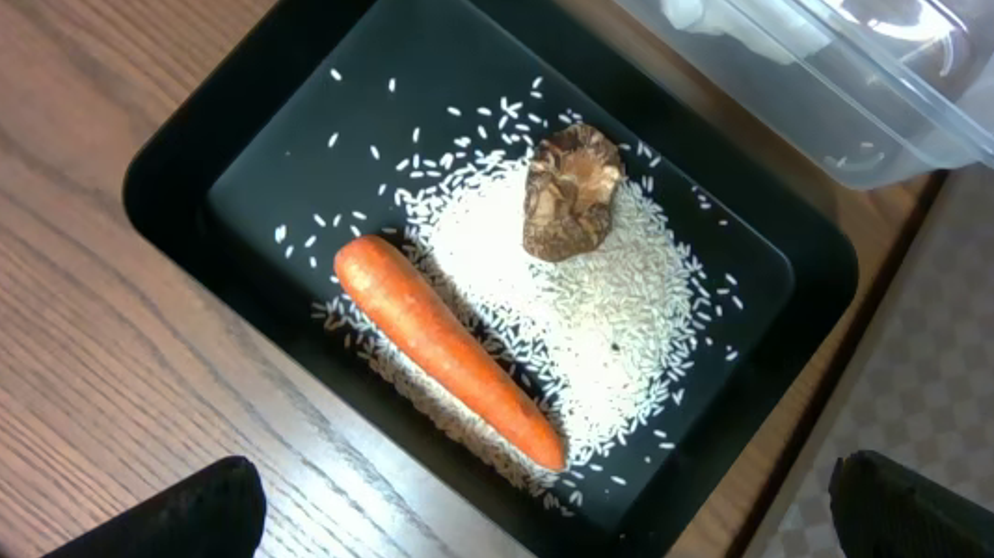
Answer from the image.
Figure out whether the carrot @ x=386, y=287 lies left or right of the hand.
Answer:
left
The black tray @ x=237, y=172: nearer than 7 inches to the end effector's fingertips? (yes/no)
Answer:
No.
Robot, how far forward along the approach axis is the carrot from your fingertips in inches?
Answer:
6.0
